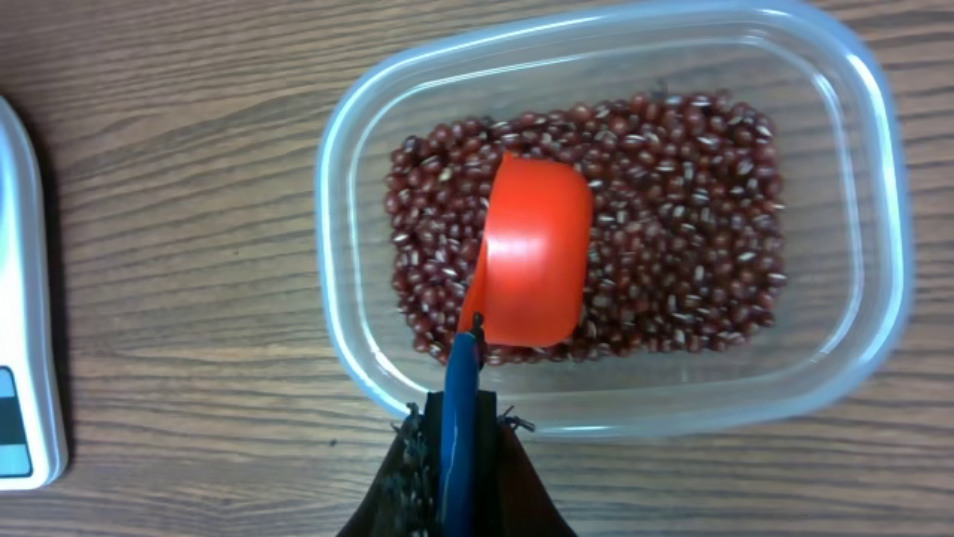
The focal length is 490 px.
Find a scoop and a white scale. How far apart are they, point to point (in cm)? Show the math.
Scoop: pixel (525, 293), depth ~ 13.9 cm
White scale: pixel (32, 419), depth ~ 23.0 cm
Offset in the image plane ~ 23.6 cm
Depth offset = 23.0 - 13.9 = 9.1 cm
Straight-line distance = sqrt(offset in the image plane**2 + depth offset**2) = sqrt(23.6**2 + 9.1**2) = 25.3 cm
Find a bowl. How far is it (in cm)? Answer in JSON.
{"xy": [766, 49], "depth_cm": 18.1}
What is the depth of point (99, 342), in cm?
24.6
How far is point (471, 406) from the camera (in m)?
0.081
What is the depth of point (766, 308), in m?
0.160
